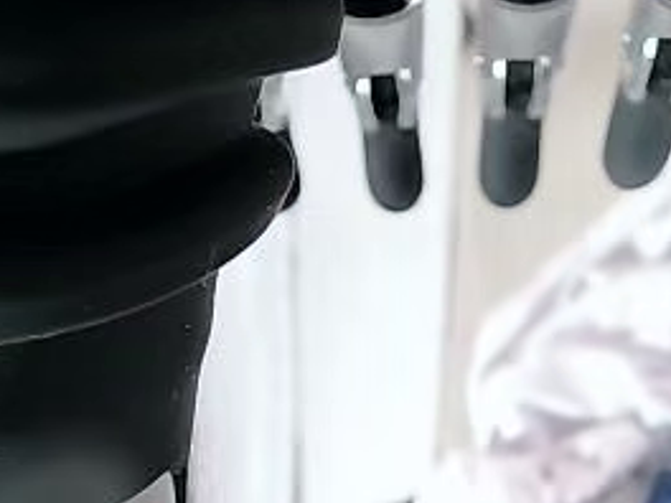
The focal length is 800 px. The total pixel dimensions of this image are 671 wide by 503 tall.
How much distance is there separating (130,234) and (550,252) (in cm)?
45.5

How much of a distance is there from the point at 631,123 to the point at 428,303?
18.61 inches

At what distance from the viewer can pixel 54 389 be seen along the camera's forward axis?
0.065m

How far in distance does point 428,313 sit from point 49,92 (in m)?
0.581

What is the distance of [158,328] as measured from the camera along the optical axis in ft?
0.228

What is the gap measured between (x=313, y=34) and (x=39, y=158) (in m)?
0.025

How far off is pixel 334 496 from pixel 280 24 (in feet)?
2.553

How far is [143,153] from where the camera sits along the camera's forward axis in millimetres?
64

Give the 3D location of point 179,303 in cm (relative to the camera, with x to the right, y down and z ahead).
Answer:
(-1.3, 0.5, 7.0)

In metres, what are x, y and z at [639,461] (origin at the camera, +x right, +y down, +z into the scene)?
(0.146, 0.099, 0.366)

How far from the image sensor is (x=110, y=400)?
6.9 centimetres

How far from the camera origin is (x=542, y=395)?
0.422 metres

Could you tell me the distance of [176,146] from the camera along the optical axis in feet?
0.218

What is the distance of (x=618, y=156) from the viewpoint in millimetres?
161

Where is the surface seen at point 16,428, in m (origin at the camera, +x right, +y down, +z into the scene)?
(-0.025, 0.014, 0.065)

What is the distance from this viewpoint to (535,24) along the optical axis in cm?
13.5

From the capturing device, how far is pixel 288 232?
893 millimetres
